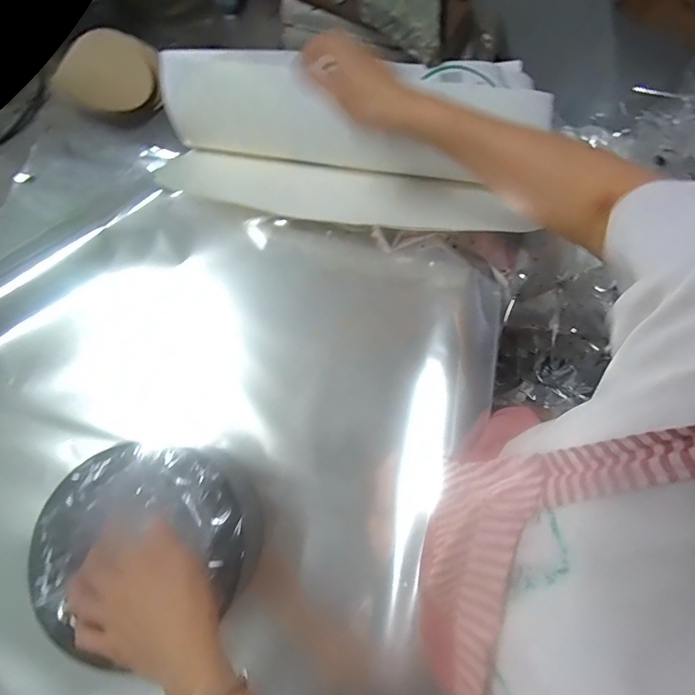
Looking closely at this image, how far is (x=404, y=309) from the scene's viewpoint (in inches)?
22.98

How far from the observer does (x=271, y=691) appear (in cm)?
38.5

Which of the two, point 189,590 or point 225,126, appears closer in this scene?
point 189,590

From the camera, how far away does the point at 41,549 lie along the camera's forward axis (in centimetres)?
38.5

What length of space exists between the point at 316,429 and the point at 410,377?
149 millimetres

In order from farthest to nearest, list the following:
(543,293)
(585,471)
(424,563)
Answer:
(543,293)
(424,563)
(585,471)

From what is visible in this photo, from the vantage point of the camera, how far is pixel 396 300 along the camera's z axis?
582mm

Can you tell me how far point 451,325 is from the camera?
577 mm

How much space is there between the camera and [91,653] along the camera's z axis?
35.0 centimetres

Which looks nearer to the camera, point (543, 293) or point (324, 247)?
point (324, 247)

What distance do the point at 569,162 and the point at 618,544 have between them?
1.050ft

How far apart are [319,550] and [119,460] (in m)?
0.240

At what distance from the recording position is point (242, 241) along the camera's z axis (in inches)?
22.41

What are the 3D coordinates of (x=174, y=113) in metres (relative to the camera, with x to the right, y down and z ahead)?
(-0.227, -0.307, 0.546)

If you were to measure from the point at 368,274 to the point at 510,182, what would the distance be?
0.228m

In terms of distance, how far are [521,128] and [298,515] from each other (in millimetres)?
470

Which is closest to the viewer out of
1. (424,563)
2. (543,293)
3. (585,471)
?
(585,471)

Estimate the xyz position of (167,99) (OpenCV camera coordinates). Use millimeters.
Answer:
(-231, -318, 532)

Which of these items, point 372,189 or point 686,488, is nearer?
point 686,488

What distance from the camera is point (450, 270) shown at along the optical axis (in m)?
0.580

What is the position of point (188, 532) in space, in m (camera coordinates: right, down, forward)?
(-0.156, 0.181, 0.406)

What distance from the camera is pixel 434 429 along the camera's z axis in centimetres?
57.1

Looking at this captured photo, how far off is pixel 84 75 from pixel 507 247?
662mm
